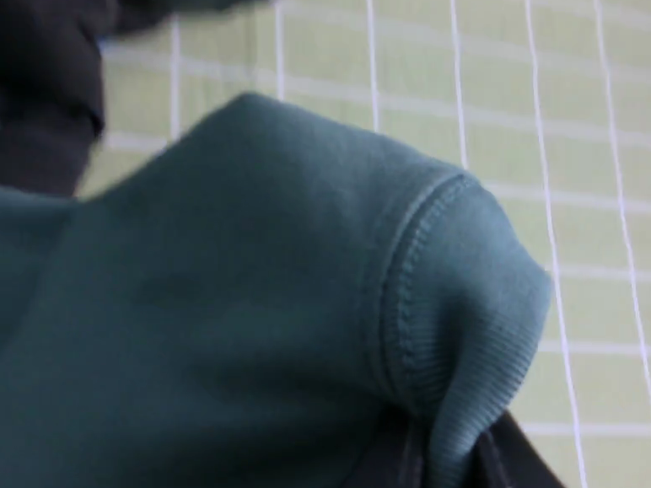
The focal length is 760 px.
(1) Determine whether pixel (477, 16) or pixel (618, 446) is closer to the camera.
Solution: pixel (618, 446)
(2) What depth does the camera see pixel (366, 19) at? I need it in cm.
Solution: 38.2
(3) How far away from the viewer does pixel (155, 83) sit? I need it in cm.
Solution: 34.3
